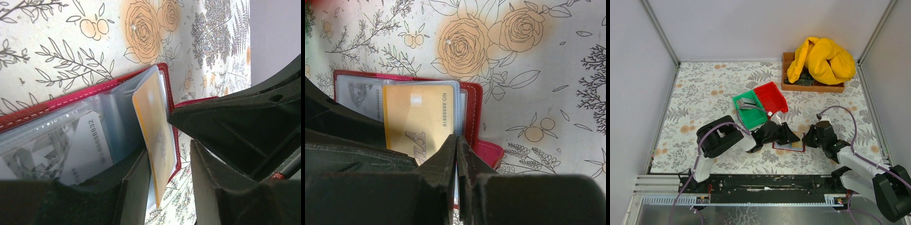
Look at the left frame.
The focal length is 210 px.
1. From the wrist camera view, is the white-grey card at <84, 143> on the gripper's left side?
yes
